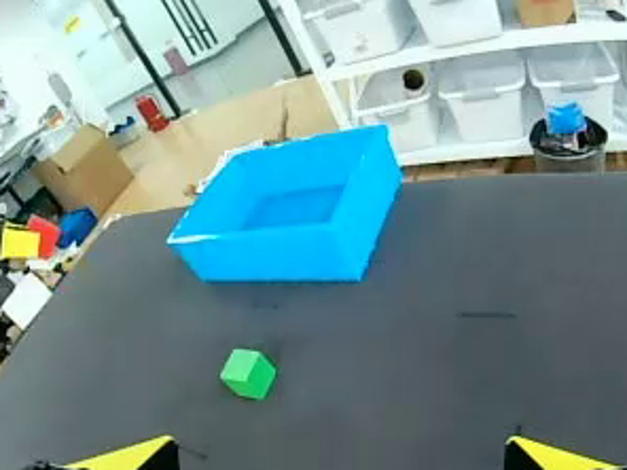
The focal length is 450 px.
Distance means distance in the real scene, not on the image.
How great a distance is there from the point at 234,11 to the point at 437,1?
285.3cm

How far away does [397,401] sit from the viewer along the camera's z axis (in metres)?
0.30

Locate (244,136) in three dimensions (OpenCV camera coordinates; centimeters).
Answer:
(-47.3, -67.5, 299.3)

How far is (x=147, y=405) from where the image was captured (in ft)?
1.36

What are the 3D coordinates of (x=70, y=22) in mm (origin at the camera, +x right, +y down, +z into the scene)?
(-2681, -2389, 3995)

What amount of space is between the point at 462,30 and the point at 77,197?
9.962 ft

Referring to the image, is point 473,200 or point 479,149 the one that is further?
point 479,149

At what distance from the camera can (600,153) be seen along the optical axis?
1.13 meters

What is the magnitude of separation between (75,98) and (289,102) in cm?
291.9

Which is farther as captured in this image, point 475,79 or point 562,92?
point 475,79

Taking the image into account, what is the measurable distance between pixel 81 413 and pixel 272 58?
12.154 ft

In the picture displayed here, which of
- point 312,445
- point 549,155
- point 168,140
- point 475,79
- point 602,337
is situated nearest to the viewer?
point 602,337

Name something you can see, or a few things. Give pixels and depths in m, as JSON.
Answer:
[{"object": "green cube", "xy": [248, 373], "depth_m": 0.348}]

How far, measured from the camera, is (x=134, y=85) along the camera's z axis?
4.37 meters

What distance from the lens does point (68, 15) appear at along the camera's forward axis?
12.944ft

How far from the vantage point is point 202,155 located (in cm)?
310.3

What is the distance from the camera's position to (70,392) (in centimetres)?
49.2

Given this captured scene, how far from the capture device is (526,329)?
29.5cm
